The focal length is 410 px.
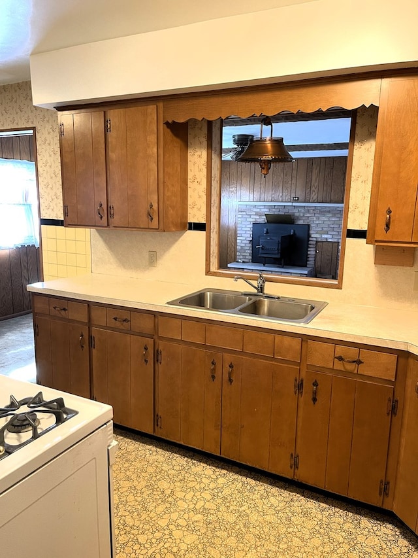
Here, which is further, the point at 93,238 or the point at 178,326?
the point at 93,238

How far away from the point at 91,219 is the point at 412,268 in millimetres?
2218

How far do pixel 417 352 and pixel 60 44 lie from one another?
2.87 meters

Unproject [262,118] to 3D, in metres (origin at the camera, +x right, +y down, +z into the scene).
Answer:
(0.39, -1.17, 3.02)

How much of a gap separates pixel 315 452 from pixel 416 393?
2.06 feet

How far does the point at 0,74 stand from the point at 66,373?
253 centimetres

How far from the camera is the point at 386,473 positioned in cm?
204

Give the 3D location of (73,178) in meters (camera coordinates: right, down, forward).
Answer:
(-1.03, -0.76, 3.13)

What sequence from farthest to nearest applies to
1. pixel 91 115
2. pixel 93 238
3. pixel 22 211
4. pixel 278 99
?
pixel 22 211 > pixel 93 238 > pixel 91 115 > pixel 278 99

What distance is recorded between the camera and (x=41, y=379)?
313 cm

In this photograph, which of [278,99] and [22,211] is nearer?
[278,99]

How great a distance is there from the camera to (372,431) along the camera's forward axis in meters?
2.04

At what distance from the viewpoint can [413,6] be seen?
6.27 feet

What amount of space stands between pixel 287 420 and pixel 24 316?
4499 mm

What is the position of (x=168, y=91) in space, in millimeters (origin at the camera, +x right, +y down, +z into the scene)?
(-257, -1176, 2600)

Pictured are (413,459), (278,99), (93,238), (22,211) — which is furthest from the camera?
(22,211)

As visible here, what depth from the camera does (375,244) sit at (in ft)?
7.33

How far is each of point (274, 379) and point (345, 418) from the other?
401 millimetres

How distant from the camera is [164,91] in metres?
2.59

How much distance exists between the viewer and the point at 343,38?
80.7 inches

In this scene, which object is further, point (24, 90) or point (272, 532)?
point (24, 90)

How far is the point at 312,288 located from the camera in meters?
2.69

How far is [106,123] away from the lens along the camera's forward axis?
2.91 meters
